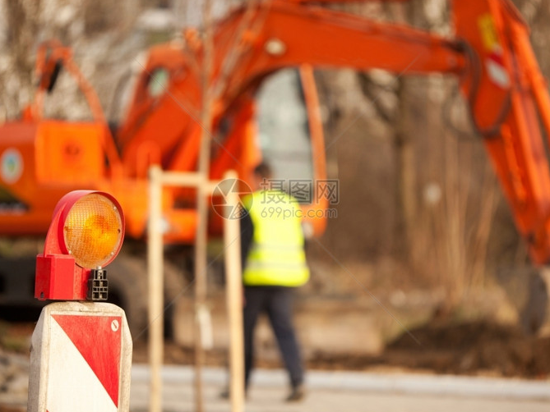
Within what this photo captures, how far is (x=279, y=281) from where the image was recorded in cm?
1683

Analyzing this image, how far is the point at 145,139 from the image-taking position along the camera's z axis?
25.8 meters

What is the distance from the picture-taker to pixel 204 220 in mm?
14196

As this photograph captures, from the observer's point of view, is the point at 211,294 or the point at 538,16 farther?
the point at 538,16

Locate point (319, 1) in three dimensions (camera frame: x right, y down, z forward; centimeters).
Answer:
(49, -224, 2465)

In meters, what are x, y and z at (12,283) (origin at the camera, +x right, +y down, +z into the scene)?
(-2.99, 0.89, 25.72)

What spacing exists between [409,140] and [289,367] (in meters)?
22.7

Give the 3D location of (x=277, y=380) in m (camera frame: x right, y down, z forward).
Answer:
(0.02, 1.53, 19.74)

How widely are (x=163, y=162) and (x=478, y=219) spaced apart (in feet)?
18.8

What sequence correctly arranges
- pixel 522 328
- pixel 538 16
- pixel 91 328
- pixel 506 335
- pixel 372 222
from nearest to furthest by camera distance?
pixel 91 328
pixel 522 328
pixel 506 335
pixel 538 16
pixel 372 222

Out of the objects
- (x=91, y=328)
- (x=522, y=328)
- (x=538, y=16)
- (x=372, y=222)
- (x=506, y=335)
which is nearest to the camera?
(x=91, y=328)

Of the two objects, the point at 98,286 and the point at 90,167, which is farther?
the point at 90,167

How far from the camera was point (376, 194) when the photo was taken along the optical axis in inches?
2063

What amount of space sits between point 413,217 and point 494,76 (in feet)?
54.6

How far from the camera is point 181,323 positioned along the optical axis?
2461 cm

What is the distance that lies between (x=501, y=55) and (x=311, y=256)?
14.8 m

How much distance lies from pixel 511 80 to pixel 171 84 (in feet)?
17.7

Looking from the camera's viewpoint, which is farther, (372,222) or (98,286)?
(372,222)

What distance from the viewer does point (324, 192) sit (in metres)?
16.0

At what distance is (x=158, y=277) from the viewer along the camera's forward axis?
1403 centimetres

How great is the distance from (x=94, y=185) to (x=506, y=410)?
7968 mm

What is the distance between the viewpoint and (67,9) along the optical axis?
114 feet

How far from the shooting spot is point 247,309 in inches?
667
